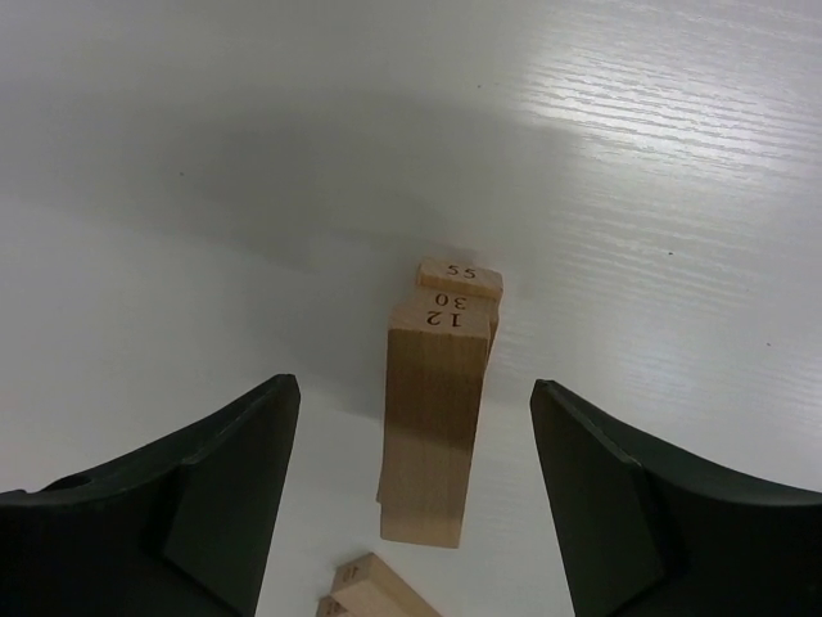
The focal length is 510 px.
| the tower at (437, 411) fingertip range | 0.018 metres |
